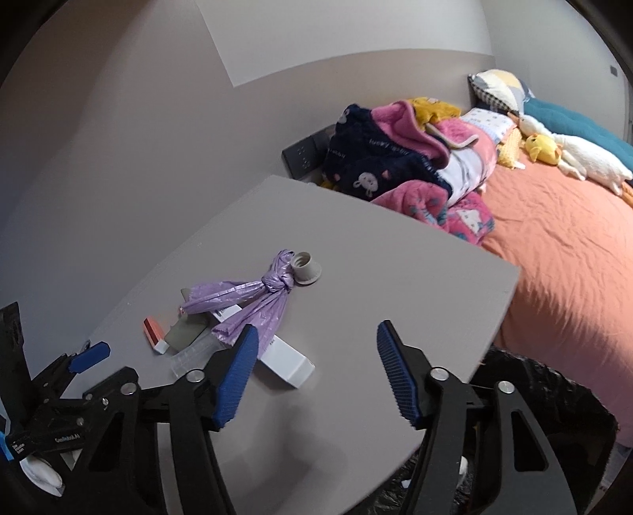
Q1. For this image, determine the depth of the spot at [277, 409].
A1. 18.8cm.

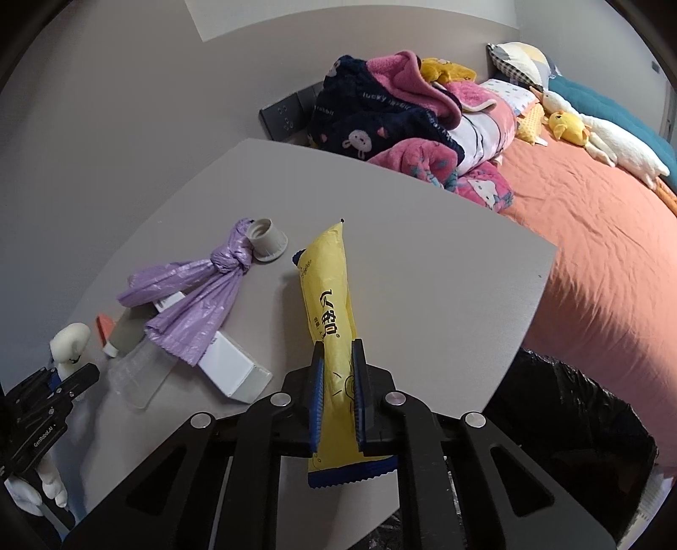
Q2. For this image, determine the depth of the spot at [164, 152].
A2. 31.4cm.

